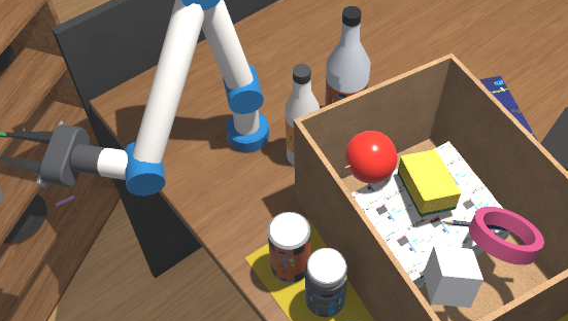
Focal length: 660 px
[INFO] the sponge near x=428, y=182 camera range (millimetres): 975
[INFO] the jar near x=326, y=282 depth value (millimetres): 963
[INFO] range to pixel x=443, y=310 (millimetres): 1058
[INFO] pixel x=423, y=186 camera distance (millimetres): 969
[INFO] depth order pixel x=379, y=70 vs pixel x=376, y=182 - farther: pixel x=379, y=70
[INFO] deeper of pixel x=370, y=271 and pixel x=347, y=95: pixel x=347, y=95
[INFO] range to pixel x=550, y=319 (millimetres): 1013
